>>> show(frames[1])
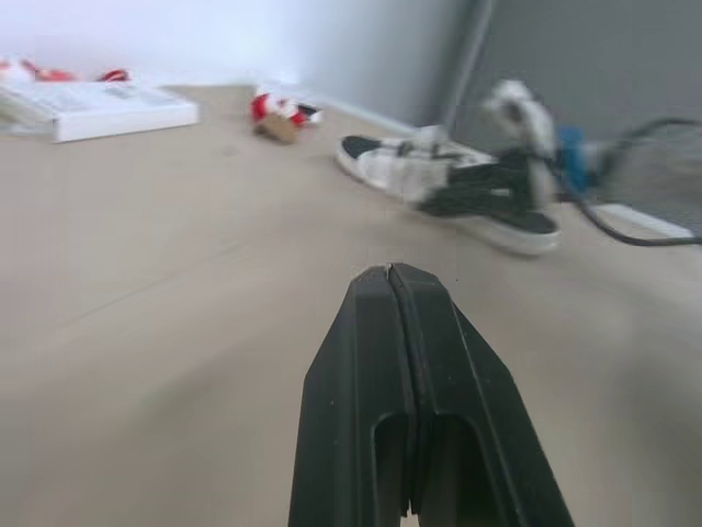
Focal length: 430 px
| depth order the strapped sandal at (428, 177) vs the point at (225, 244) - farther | the strapped sandal at (428, 177) |
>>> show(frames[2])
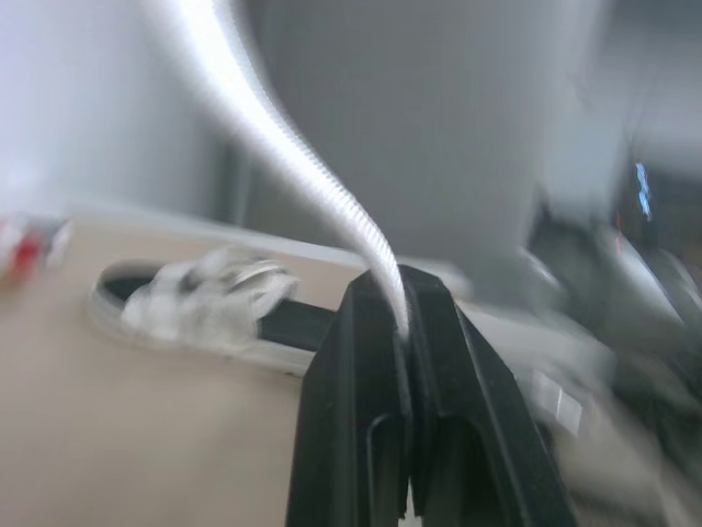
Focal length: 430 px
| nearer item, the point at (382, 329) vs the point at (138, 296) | the point at (382, 329) |
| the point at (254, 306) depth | 347 mm |
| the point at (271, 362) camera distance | 319 mm |
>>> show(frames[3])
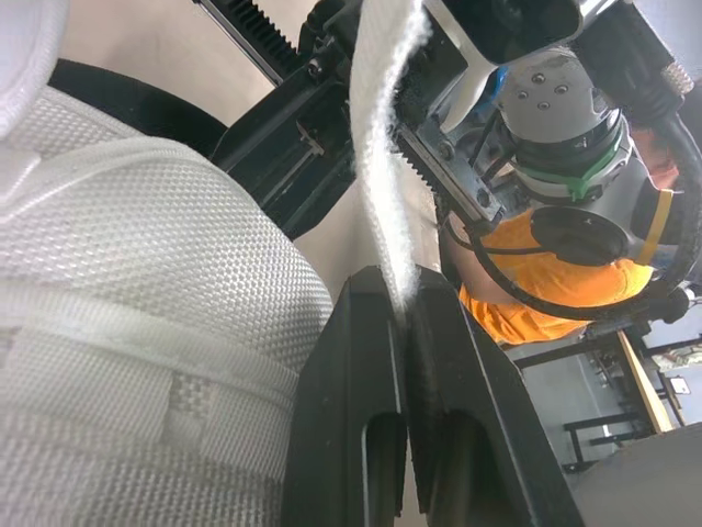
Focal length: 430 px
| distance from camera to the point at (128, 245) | 68 mm |
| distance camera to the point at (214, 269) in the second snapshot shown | 356 mm |
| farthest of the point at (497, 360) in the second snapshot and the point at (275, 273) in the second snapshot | the point at (275, 273) in the second snapshot |
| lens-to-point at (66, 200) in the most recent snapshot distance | 64 mm |
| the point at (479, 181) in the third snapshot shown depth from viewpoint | 117 mm |
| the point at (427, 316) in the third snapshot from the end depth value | 70 mm |
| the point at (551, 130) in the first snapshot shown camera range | 341 mm |
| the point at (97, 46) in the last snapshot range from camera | 143 mm |
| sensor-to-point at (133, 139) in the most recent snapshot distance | 75 mm |
